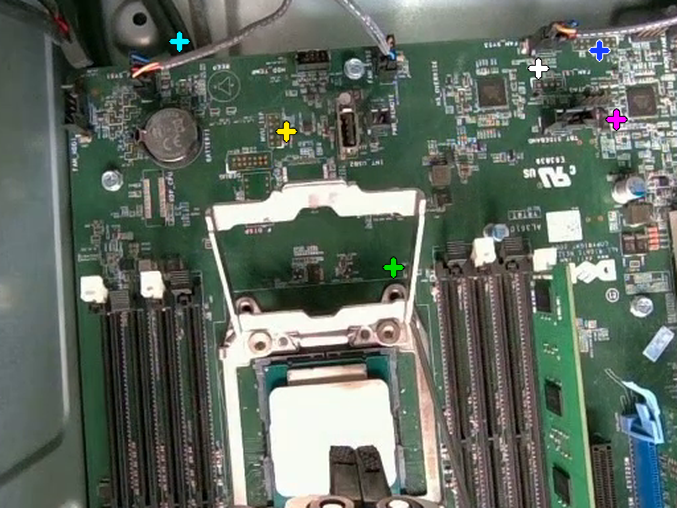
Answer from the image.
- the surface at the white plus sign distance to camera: 20.3 centimetres
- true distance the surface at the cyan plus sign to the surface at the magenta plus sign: 17.5 centimetres
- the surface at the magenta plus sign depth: 20.4 centimetres
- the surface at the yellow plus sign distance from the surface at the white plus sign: 10.1 centimetres
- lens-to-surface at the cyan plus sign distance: 20.6 centimetres
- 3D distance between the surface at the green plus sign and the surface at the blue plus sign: 11.8 centimetres
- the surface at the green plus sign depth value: 19.7 centimetres
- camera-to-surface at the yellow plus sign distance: 19.8 centimetres
